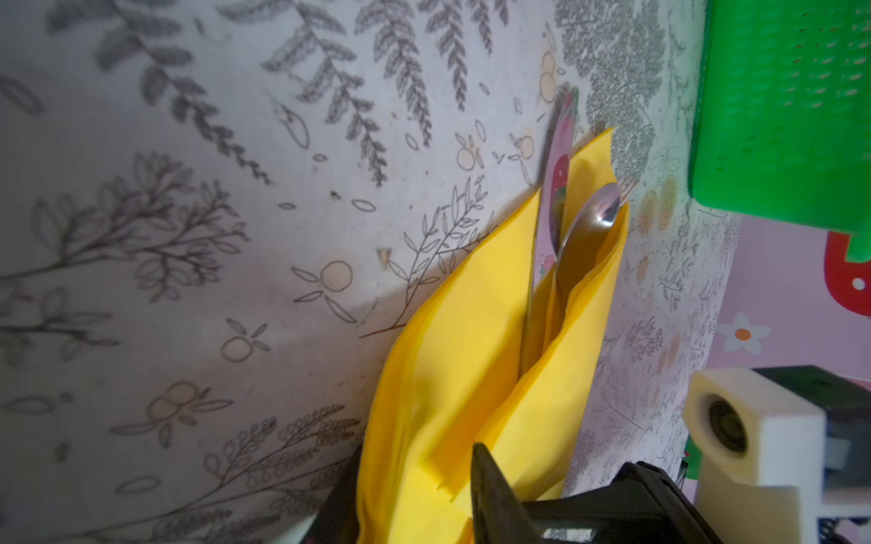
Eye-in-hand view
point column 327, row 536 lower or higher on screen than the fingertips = lower
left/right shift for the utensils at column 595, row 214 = 8.0 cm right
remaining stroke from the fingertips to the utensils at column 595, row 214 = 7.4 cm
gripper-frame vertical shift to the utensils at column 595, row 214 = 5.3 cm up
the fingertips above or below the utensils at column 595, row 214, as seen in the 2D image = below
